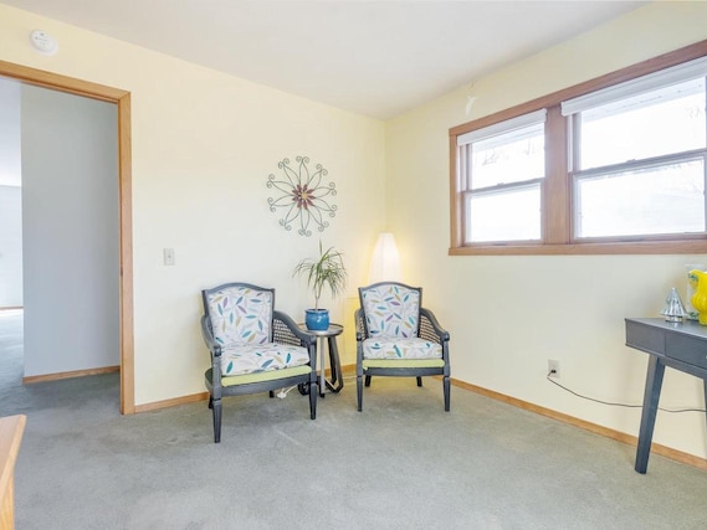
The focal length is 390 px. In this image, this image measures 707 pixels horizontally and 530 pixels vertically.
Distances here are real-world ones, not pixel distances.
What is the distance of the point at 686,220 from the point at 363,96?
2538mm

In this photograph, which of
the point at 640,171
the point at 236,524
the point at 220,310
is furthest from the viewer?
the point at 220,310

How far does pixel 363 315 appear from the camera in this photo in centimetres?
326

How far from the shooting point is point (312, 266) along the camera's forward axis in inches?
140

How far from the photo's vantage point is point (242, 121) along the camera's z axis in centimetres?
319

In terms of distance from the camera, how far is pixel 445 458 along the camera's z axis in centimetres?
213

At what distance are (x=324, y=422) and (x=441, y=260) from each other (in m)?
1.74

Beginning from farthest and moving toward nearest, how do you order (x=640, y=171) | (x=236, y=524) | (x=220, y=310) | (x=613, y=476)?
(x=220, y=310) > (x=640, y=171) > (x=613, y=476) > (x=236, y=524)

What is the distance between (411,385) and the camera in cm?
339

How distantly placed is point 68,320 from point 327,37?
11.1 ft

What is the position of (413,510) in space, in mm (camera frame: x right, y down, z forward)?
(257, 1067, 1685)

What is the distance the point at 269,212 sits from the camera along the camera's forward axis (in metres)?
3.33

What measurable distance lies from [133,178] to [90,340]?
6.32 feet

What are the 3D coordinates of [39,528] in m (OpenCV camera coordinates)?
(-1.26, 1.05, 1.52)

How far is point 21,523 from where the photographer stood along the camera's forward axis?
154cm

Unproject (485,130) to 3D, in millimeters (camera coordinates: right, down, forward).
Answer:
(1056, -1078, 3136)

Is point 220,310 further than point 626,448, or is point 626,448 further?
point 220,310

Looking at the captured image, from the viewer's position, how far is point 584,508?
1717 millimetres

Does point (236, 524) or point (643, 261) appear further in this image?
point (643, 261)

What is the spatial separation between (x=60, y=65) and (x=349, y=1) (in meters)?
1.87

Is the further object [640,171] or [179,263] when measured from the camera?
[179,263]

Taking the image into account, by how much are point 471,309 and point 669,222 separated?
143 cm

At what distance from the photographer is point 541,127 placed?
2.85 metres
